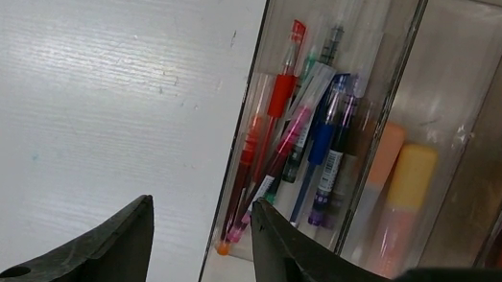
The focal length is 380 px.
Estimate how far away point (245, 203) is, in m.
0.279
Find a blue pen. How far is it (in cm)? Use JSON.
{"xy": [325, 126], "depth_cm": 26.1}
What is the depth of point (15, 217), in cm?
31.9
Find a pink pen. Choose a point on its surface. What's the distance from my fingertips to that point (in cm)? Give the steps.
Where the fingertips would meet: pixel (201, 204), depth ≈ 14.9 cm
Pink pen: pixel (310, 97), depth ≈ 25.1 cm
Ahead = object depth − fingertip depth = 25.1 − 14.9 = 10.2 cm
Right of the fingertips ≈ 6.9 cm
Down from the fingertips ≈ -5.9 cm
Distance = √(ahead² + right² + down²) = √(10.2² + 6.9² + (-5.9)²) = 13.7 cm
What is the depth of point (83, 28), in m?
0.276
